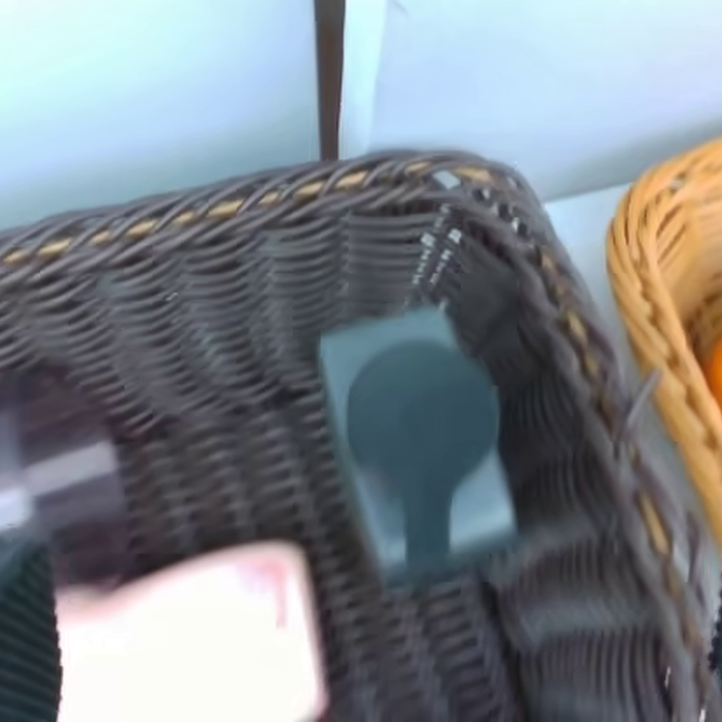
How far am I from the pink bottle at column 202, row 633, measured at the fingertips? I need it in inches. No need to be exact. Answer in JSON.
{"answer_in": 7}

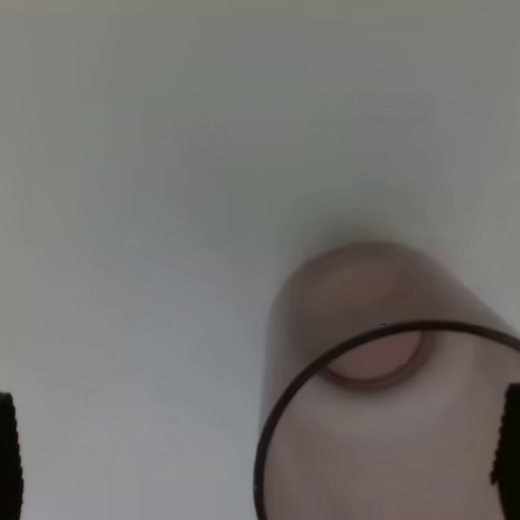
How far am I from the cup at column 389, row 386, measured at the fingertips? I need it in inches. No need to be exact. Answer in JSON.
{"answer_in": 5}

